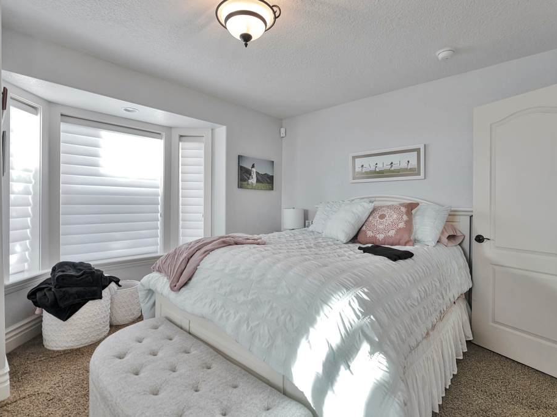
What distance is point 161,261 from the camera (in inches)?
85.6

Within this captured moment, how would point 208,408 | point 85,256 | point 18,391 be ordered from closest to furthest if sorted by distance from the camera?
point 208,408 → point 18,391 → point 85,256

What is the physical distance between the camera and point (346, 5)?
1807mm

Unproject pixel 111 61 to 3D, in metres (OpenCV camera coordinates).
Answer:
(-1.55, -1.36, 2.55)

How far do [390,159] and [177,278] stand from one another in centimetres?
262

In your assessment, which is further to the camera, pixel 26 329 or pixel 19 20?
pixel 26 329

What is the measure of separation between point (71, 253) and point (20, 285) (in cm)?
55

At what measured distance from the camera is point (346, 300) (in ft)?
3.84

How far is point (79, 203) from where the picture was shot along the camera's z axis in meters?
2.88

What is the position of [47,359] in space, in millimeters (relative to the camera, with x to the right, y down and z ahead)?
(-1738, 1140, 2062)

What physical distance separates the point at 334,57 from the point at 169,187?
2.42m

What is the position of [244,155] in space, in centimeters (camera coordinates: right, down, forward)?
(-47, -73, 380)

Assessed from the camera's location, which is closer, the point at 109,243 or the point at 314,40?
the point at 314,40

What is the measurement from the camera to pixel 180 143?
3595 mm

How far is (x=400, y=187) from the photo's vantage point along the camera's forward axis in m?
3.17

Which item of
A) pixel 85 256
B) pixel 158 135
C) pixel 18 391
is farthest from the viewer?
pixel 158 135

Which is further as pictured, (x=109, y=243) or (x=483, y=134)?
(x=109, y=243)

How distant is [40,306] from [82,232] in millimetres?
887

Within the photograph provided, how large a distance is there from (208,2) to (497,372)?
3.21m

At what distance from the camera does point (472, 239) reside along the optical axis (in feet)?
8.09

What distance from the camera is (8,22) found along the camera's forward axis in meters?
1.98

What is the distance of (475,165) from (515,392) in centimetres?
166

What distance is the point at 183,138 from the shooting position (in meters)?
3.62
